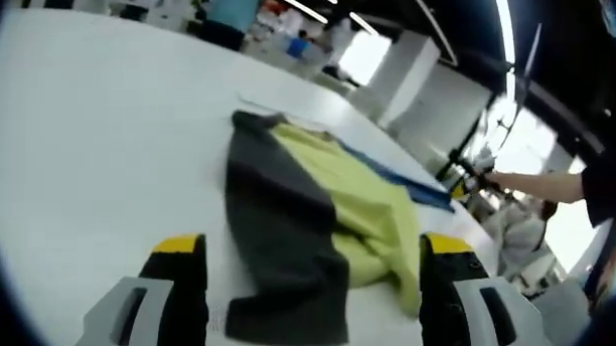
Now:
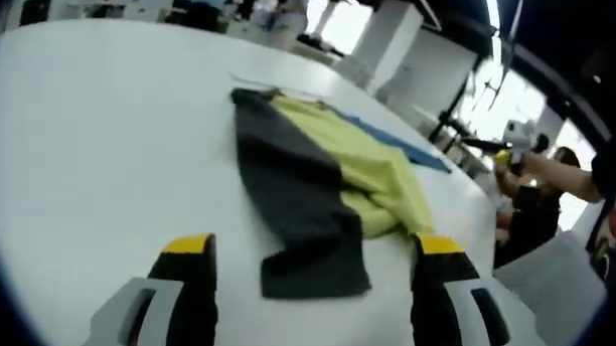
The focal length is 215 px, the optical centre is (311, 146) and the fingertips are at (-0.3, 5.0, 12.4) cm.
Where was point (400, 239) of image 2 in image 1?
[390, 290]
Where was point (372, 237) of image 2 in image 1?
[360, 286]
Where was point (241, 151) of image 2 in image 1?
[230, 179]
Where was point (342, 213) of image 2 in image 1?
[330, 258]
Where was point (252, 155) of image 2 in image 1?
[242, 185]
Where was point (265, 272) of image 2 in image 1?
[236, 315]
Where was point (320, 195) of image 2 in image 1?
[309, 236]
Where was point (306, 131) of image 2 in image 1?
[304, 164]
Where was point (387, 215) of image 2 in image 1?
[378, 263]
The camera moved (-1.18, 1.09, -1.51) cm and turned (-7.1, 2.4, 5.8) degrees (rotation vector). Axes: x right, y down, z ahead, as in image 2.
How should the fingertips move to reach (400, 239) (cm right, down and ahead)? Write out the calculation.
In image 1: (390, 290)
Lens distortion: too large to triangulate
Depth ≈ 21.2 cm
Right of the camera ≈ 10.1 cm
Down from the camera ≈ 10.6 cm
Offset = (right, down, depth) - fingertips = (10.1, 10.6, 21.2) - (-0.3, 5.0, 12.4) = (10.4, 5.6, 8.8) cm
Would the fingertips close on that exact spot? no
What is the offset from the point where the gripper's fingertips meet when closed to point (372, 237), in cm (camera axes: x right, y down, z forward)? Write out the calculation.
In image 1: (360, 286)
Lens distortion: too large to triangulate
Depth ≈ 19.9 cm
Right of the camera ≈ 6.3 cm
Down from the camera ≈ 9.4 cm
Offset = (right, down, depth) - fingertips = (6.3, 9.4, 19.9) - (-0.3, 5.0, 12.4) = (6.6, 4.4, 7.5) cm
Would the fingertips close on that exact spot? no
